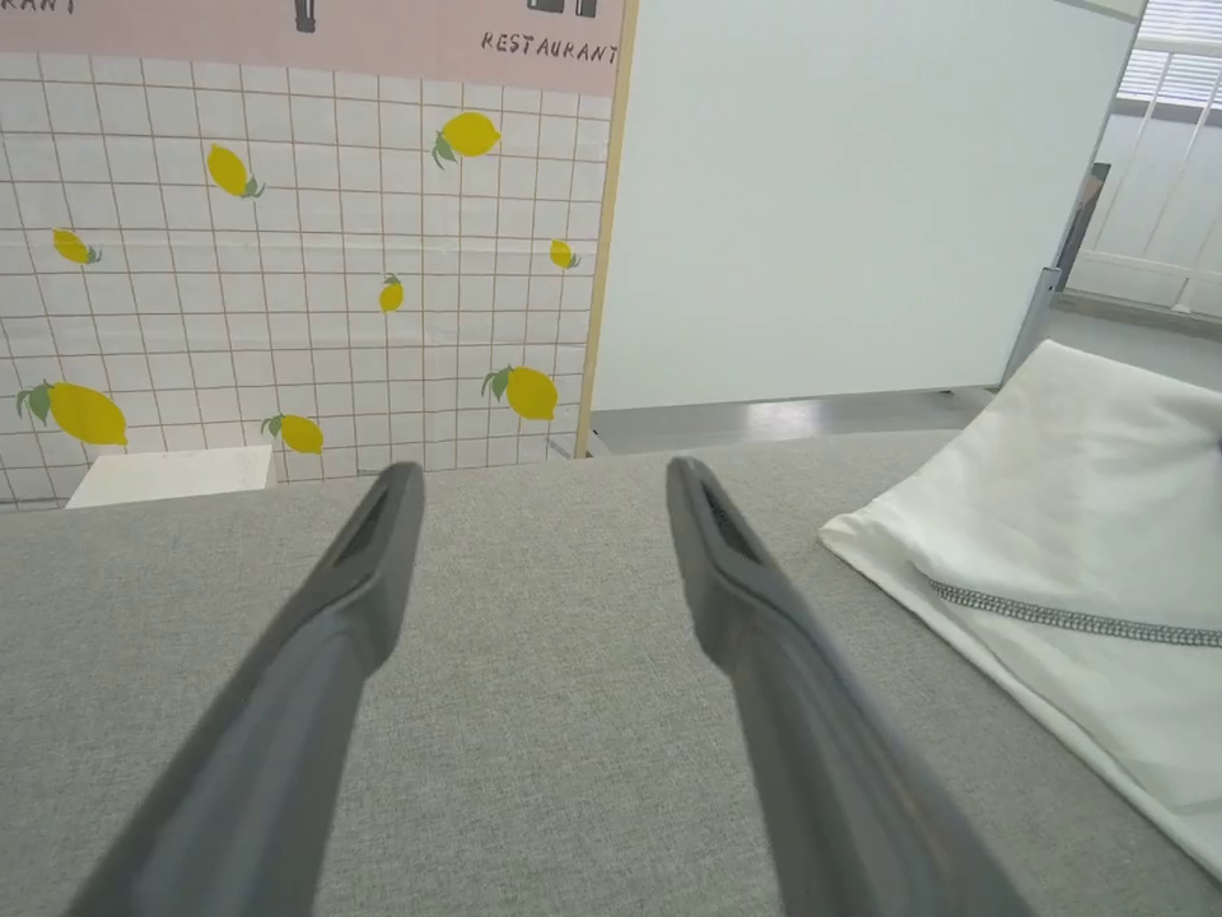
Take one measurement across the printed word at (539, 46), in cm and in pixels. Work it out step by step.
Real size ≈ 17.1 cm
Edges: (481, 40), (617, 54)
Apparent size = √((617 − 481)² + (54 − 40)²) = 137 px
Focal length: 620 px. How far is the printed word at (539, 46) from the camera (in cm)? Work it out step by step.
Distance from the camera = focal length × real size / apparent size = 620 × 17.1 / 137 = 77.4 cm
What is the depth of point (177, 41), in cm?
64.7
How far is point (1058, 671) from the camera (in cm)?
26.7
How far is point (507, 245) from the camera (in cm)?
84.2
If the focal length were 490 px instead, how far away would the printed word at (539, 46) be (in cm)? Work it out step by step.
Distance from the camera = focal length × real size / apparent size = 490 × 17.1 / 137 = 61.2 cm
